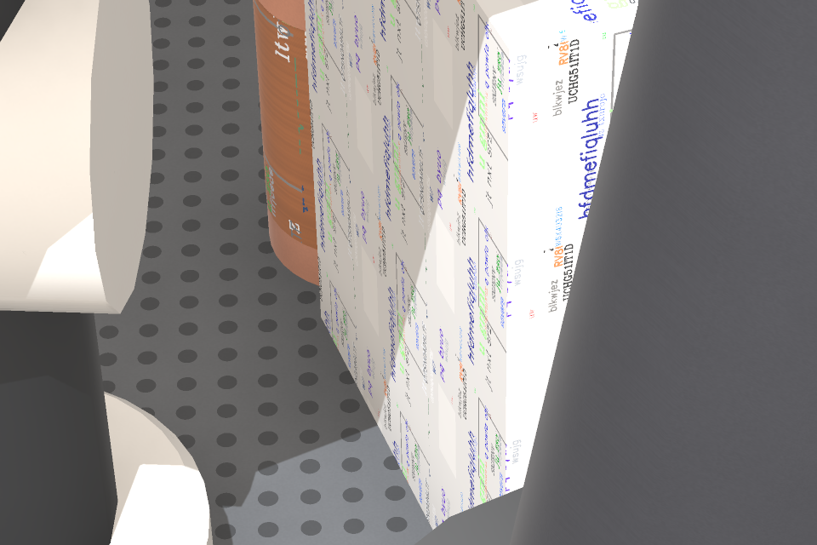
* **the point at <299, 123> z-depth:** 32 inches.
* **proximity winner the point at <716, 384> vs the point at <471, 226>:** The point at <716, 384>.
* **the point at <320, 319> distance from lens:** 33 inches.
